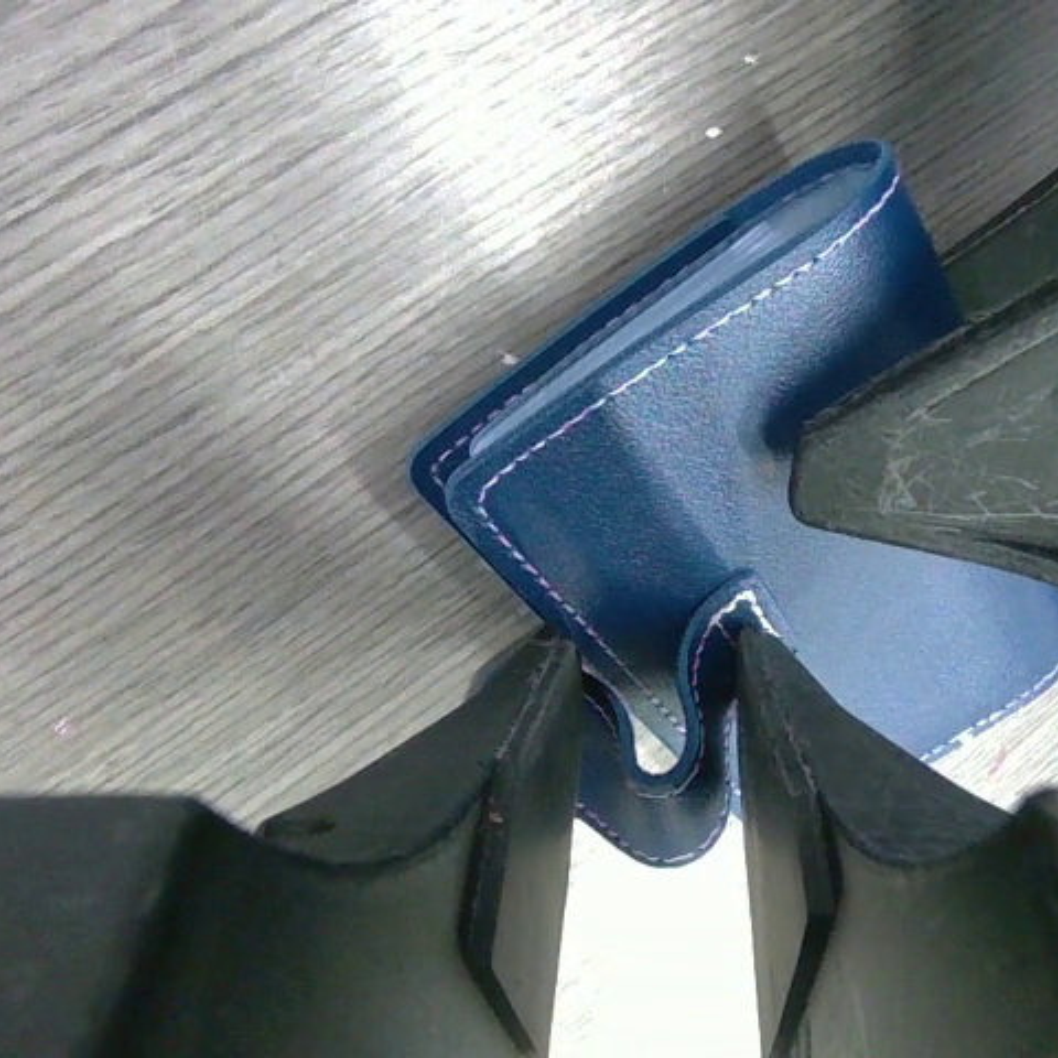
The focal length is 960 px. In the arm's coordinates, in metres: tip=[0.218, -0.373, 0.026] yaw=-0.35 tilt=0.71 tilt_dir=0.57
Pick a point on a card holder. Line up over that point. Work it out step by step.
Card holder: at (706, 441)
Going straight down, the gripper lands at: (649, 648)
Error right in the picture ≈ 0.004 m
Error up in the picture ≈ 0.035 m
Picture right, in the arm's axes = (cos(yaw), sin(yaw)) = (cos(-0.35), sin(-0.35)) = (0.939, -0.343)
Picture up, in the arm's axes = (-sin(yaw), cos(yaw)) = (0.343, 0.939)
Move = error right * picture right + error up * picture up = 0.004 * (0.939, -0.343) + 0.035 * (0.343, 0.939) = (0.016, 0.031) m
Goal = tip + move = (0.218, -0.373) + (0.016, 0.031) = (0.234, -0.342) m
Distance to move = sqrt(0.016^2 + 0.031^2) = 0.035 m
Lined up already (within 0.02 m)? 0.035 >= 0.02, so no
